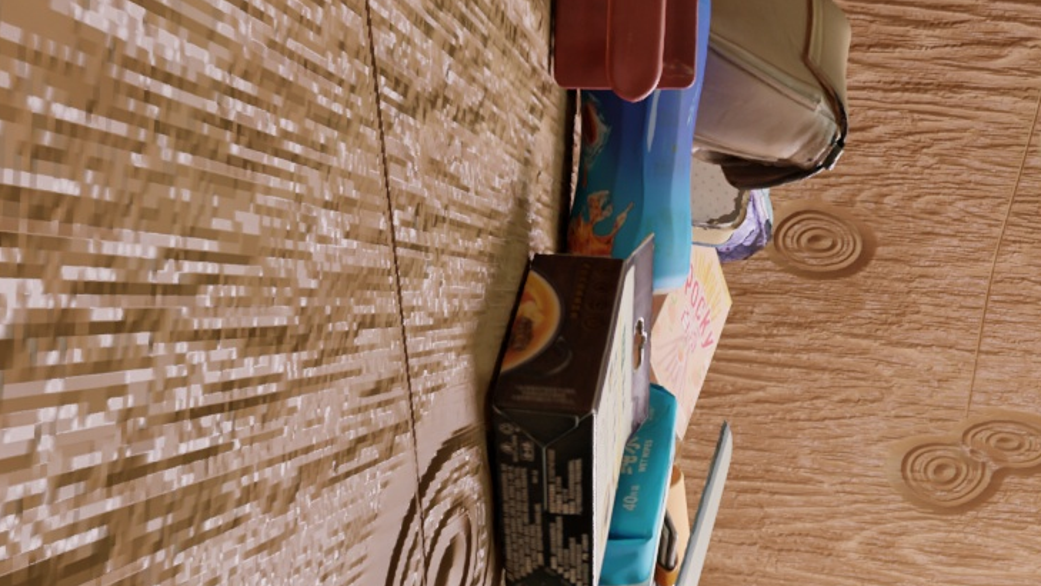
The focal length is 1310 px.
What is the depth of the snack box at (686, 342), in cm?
91.4
